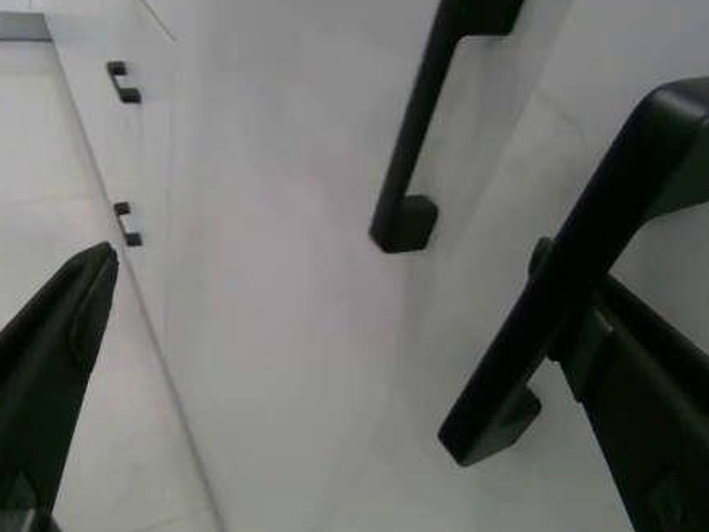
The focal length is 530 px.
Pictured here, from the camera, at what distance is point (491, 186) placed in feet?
0.538

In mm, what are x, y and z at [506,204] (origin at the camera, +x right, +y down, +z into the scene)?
(43, -18, 160)

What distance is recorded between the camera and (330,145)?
0.255m

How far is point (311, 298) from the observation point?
0.298m

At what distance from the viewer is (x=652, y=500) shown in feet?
0.275

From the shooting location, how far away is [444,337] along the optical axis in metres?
0.193

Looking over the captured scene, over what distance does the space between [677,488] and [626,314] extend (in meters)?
0.031

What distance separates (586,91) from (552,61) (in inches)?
0.55

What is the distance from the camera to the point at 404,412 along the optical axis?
0.223m

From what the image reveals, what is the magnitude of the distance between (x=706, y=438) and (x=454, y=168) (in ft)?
0.381

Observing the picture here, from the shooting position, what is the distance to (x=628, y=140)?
0.312ft

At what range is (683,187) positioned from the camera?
0.098m

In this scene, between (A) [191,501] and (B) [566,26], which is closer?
(B) [566,26]

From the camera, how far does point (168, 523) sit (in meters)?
0.626

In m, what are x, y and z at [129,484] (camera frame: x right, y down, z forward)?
(-0.295, 0.287, 0.656)

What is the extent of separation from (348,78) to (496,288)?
0.119m

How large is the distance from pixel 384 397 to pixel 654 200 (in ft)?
0.531

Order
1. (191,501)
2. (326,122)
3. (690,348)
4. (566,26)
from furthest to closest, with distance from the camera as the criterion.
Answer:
1. (191,501)
2. (326,122)
3. (566,26)
4. (690,348)

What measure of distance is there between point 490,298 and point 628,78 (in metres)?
0.072

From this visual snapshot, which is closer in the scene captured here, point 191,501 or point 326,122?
point 326,122

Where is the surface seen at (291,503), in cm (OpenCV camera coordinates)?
(-4.6, 17.3, 37.8)

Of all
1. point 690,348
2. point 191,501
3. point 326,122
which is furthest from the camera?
point 191,501

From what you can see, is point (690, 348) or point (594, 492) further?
point (594, 492)
